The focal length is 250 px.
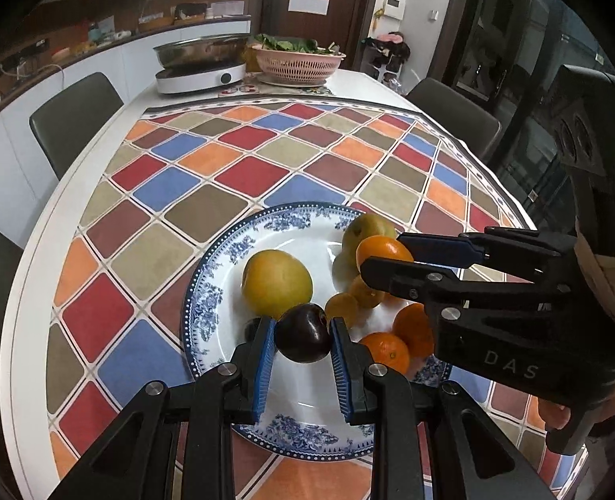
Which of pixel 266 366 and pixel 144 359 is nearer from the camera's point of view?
pixel 266 366

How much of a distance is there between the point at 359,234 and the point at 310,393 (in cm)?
12.3

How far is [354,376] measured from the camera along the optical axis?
7.4cm

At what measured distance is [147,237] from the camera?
206 millimetres

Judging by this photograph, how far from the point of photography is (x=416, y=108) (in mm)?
621

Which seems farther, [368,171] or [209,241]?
[368,171]

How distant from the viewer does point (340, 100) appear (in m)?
0.51

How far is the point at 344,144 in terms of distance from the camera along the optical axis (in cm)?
35.8

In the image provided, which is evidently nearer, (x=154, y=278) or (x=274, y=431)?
(x=274, y=431)

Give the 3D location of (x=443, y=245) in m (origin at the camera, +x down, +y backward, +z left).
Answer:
(-0.004, -0.132, -0.082)

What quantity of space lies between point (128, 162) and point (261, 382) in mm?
370

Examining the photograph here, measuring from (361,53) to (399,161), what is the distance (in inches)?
79.26

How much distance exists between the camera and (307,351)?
10.4cm

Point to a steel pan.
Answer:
(201,60)

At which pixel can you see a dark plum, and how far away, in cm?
(304, 333), 10.4 cm

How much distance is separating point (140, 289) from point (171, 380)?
0.273 feet

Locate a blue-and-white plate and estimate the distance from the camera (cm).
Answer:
(225,262), 19.0 cm

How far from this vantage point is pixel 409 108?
599mm

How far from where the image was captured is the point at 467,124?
1.724 ft

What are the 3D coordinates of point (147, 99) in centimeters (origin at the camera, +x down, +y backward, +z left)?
(-40.6, -45.8, 41.7)
